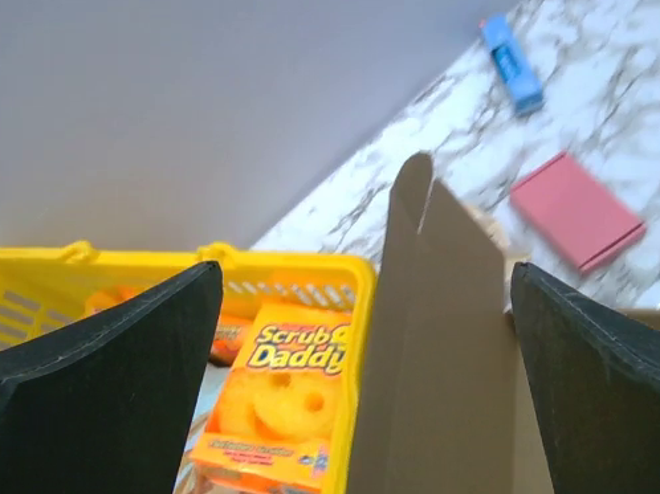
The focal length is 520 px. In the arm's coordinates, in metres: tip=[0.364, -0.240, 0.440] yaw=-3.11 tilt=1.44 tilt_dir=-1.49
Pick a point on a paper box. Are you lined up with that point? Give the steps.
Paper box: at (445, 437)
Where the gripper would land, going straight down: (531, 453)
Gap right in the image ≈ -0.044 m
Gap up in the image ≈ -0.005 m, ignoring height (the point only appears above the landing spot because of the viewpoint)
Image right, in the arm's axes = (cos(yaw), sin(yaw)) = (cos(-3.11), sin(-3.11)) = (-1.000, -0.032)
Image up, in the arm's axes = (-sin(yaw), cos(yaw)) = (0.032, -1.000)
Move = gap right * image right + gap up * image up = -0.044 * (-1.000, -0.032) + (-0.005) * (0.032, -1.000) = (0.044, 0.006) m
Target = tip + move = (0.364, -0.240) + (0.044, 0.006) = (0.408, -0.234) m
Length of the move = sqrt(0.044^2 + 0.006^2) = 0.044 m
Lined up (within 0.02 m)? 0.044 >= 0.02, so no
